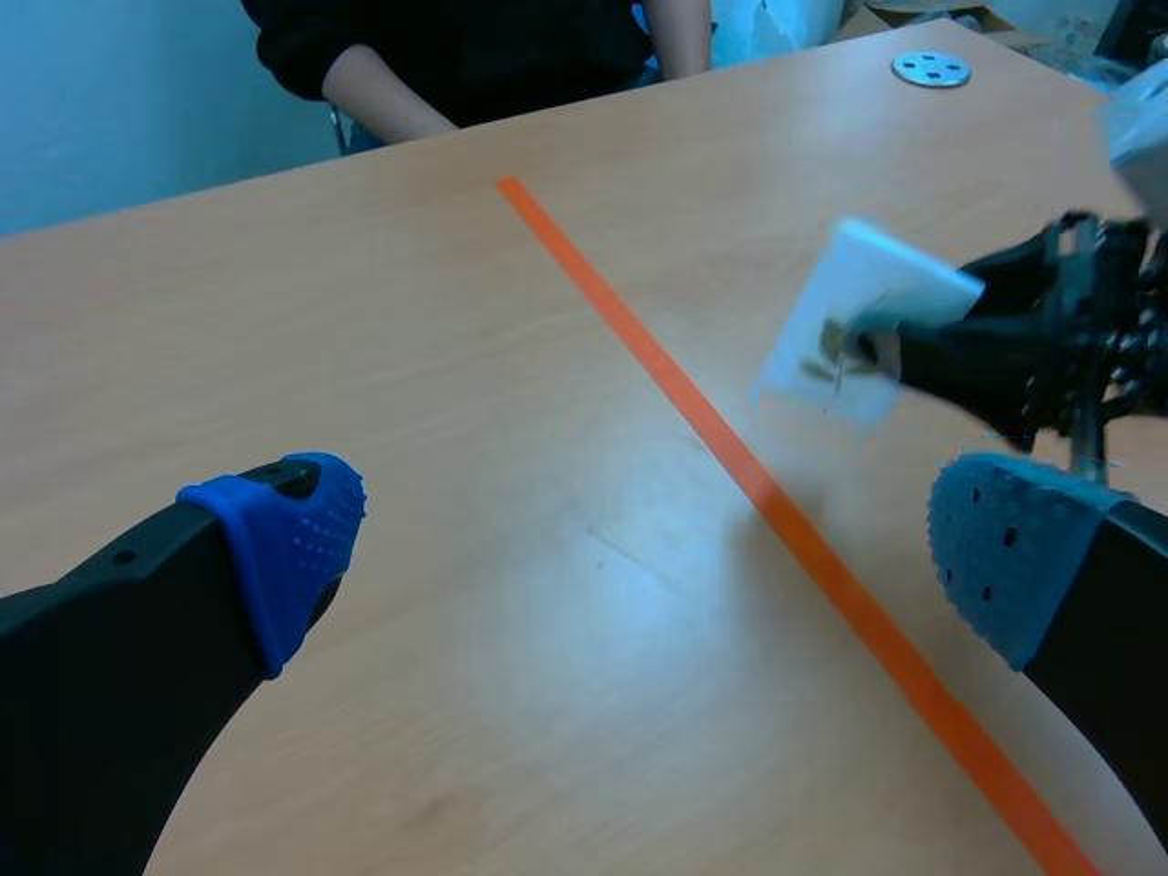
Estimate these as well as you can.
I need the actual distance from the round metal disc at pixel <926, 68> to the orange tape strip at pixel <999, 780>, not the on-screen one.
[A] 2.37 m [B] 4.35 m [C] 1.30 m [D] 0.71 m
[D]
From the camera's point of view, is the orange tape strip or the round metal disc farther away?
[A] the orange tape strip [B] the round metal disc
[B]
